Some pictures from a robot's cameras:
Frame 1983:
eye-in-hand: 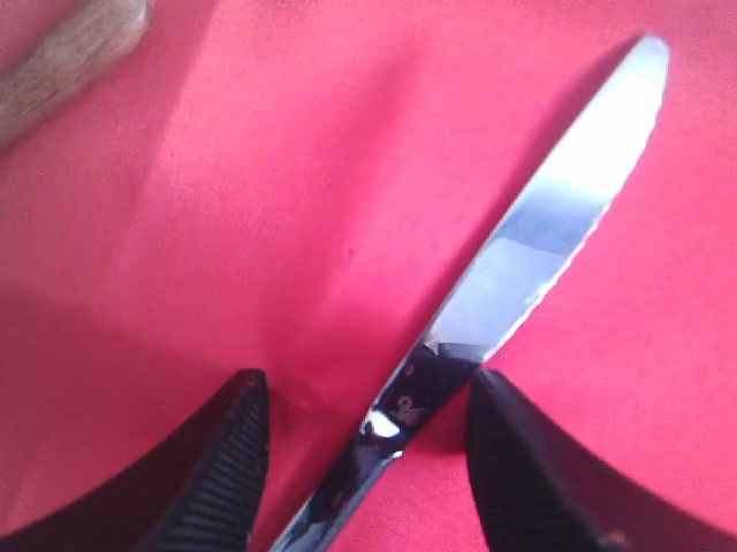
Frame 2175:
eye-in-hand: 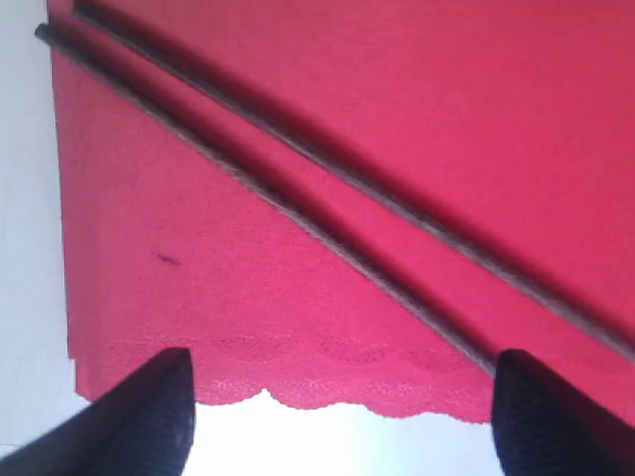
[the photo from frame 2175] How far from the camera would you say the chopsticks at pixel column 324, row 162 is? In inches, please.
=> 6.9 inches.
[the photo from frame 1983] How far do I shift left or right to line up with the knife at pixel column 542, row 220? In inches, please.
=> Right by 1.4 inches.
